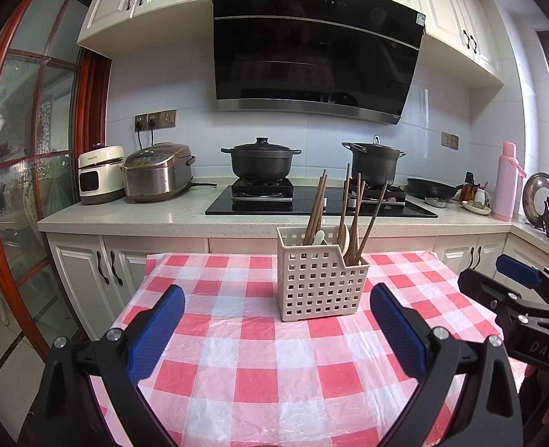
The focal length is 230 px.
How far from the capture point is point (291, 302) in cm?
35.2

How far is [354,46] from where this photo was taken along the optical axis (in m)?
0.688

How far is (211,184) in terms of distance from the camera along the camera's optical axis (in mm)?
1069

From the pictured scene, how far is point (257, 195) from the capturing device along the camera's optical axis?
78.5 centimetres

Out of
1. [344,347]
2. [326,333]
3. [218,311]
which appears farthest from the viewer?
[218,311]

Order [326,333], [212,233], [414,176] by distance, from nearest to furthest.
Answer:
[326,333] < [212,233] < [414,176]

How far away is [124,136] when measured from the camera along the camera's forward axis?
3.306ft

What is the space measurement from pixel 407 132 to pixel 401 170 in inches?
9.21

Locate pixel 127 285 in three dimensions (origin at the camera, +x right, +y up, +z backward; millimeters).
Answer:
(-510, -213, -646)

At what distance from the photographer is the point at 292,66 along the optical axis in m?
0.782

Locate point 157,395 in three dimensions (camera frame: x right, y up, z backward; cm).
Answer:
(-15.6, -22.6, -20.3)

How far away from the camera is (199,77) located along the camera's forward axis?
0.941m

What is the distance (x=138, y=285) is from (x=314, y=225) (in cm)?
63.3

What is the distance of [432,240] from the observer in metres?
0.632

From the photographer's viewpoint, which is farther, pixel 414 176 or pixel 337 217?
pixel 414 176

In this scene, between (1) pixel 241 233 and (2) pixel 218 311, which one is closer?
(2) pixel 218 311

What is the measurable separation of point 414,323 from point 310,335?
0.296 metres

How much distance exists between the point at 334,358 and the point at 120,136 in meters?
1.395

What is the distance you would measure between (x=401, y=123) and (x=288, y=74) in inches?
28.00

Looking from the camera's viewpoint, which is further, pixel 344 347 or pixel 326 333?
pixel 326 333

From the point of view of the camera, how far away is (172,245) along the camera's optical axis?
59.5cm

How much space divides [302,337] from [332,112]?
0.968 meters

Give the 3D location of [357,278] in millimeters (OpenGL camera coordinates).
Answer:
(137, -91, -349)
